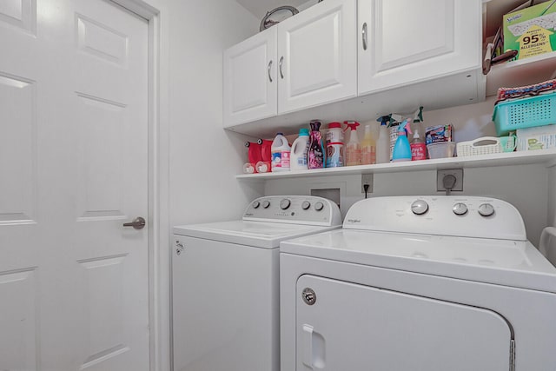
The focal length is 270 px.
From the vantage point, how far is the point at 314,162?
1665 millimetres

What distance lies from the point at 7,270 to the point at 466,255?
5.53 feet

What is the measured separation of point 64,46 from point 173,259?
1.15 meters

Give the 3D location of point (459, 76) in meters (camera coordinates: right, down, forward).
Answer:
(0.73, -0.44, 1.09)

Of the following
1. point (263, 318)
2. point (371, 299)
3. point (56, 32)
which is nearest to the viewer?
point (371, 299)

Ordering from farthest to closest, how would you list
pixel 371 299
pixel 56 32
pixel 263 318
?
pixel 56 32 → pixel 263 318 → pixel 371 299

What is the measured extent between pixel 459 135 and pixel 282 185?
116 centimetres

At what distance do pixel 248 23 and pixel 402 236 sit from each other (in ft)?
6.17

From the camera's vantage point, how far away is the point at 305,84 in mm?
1481

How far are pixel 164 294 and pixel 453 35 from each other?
1.84 meters

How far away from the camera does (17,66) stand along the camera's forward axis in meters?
1.13

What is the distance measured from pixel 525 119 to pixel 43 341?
2.17 meters

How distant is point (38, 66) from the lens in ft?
3.88

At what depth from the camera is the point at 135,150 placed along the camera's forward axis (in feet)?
4.91

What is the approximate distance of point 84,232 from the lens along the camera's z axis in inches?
51.4

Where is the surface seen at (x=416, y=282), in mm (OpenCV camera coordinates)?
(387, 272, 760)

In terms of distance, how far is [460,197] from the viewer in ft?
3.99

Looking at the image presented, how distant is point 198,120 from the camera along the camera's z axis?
1732mm

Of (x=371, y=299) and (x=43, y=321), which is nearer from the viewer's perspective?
(x=371, y=299)

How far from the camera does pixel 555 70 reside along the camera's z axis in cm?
108

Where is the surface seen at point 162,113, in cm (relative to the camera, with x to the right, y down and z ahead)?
(-65, -41, 153)

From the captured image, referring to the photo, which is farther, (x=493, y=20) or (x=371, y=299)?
(x=493, y=20)
